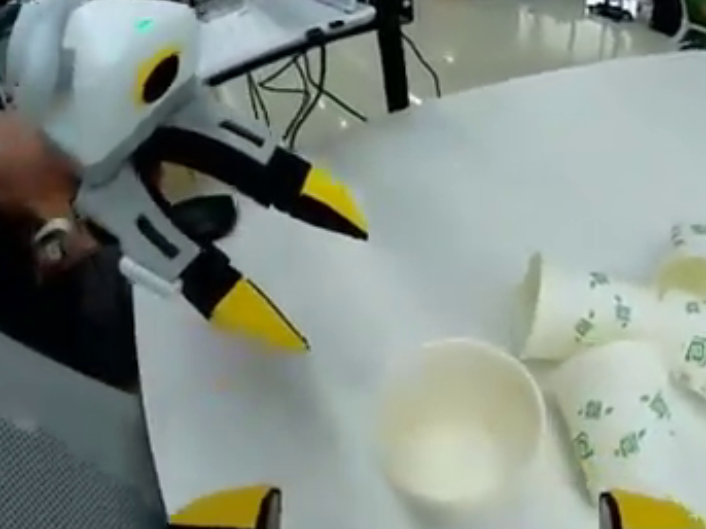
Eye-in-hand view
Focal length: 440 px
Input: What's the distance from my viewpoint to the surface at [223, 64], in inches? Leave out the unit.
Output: 15.2
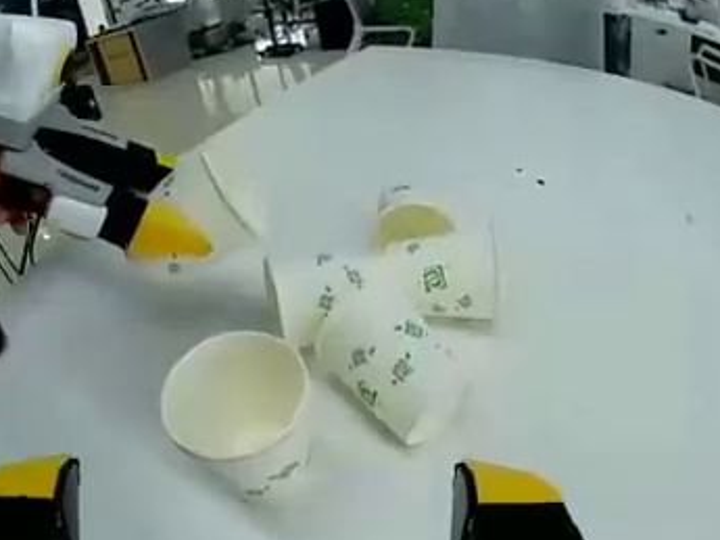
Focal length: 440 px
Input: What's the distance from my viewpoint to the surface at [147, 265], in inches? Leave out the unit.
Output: 16.6
